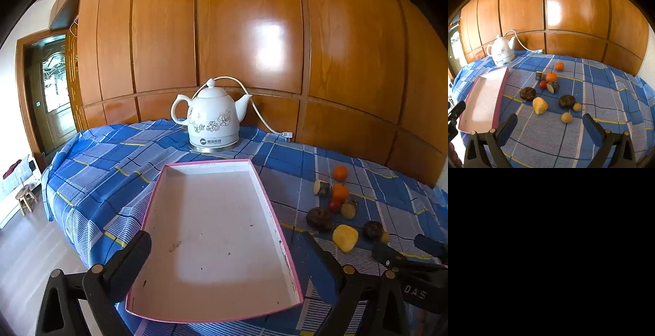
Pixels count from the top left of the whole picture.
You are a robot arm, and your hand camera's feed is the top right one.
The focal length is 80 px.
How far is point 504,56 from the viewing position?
36.8 cm

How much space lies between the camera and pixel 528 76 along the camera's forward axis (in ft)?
1.012

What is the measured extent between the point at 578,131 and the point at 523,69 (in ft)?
1.080

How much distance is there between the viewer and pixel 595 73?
322 millimetres

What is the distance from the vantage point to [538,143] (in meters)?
0.143

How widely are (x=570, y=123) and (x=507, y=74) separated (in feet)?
0.992

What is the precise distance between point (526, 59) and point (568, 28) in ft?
0.998

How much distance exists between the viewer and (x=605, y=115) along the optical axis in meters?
0.182

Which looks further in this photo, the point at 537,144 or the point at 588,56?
the point at 588,56

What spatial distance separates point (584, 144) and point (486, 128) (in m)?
0.253

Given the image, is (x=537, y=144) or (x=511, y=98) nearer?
(x=537, y=144)

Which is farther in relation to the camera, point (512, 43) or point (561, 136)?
point (512, 43)

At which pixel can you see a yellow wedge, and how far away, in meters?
[539,106], 0.183 meters

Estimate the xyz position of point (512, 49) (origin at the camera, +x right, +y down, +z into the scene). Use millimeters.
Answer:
(-222, -240, 387)

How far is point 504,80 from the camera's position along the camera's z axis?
26.4cm

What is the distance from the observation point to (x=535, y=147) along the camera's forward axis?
0.442ft

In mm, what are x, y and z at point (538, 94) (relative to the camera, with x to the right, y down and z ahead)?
(-34, 13, 244)

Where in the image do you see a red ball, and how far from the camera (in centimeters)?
[542, 84], 24.9 centimeters

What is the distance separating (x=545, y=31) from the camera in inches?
15.50
